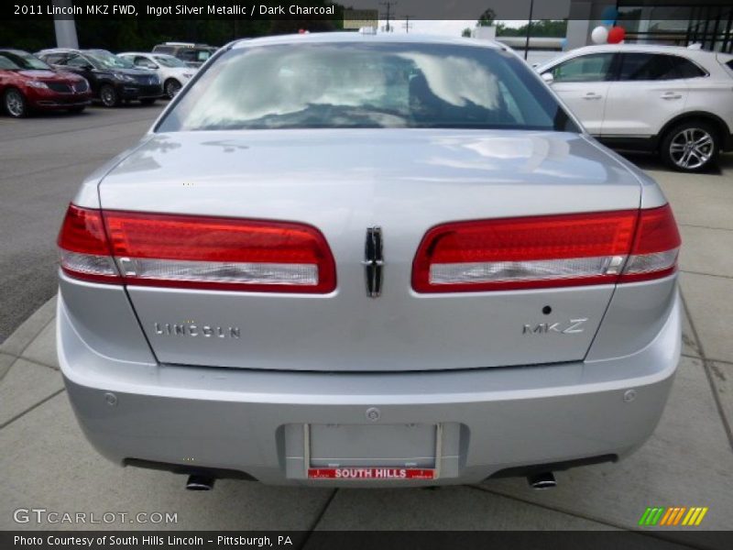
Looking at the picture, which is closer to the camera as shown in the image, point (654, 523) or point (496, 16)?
point (654, 523)

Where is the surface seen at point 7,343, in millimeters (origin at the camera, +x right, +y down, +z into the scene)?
(-2059, 392, 3438)

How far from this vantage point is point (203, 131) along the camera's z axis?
7.07 feet

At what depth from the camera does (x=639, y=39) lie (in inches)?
781

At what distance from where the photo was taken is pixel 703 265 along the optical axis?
481 centimetres

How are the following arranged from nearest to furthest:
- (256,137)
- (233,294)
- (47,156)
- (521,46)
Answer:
(233,294) < (256,137) < (47,156) < (521,46)

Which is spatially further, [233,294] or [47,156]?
[47,156]

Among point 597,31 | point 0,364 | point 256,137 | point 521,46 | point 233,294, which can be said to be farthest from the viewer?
point 521,46

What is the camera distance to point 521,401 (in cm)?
153

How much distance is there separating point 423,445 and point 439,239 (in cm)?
55

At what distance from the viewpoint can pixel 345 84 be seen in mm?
2396

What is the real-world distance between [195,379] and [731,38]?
20.5 metres

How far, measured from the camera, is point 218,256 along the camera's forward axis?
1.51 metres

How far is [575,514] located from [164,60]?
22455 millimetres

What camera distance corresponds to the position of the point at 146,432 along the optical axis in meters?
1.61

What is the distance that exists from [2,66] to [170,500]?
16.7m

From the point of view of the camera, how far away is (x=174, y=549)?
205cm

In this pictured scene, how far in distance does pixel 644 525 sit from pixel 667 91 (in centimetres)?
772

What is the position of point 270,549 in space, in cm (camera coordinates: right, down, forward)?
(-33, 94, 206)

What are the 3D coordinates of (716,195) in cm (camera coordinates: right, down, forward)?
(421, -96, 722)

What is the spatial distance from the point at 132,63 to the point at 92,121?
6.55m

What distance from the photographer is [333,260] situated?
147 centimetres

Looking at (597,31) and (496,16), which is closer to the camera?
(597,31)
